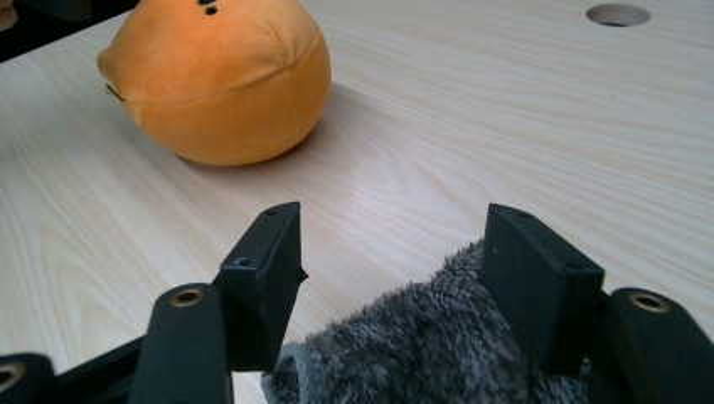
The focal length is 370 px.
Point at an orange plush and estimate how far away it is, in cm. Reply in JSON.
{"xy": [214, 64], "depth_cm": 18.5}
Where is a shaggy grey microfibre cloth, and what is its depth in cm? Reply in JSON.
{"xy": [425, 349], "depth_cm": 11.5}
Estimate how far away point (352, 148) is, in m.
0.25
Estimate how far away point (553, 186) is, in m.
0.21
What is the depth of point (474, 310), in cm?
9.5
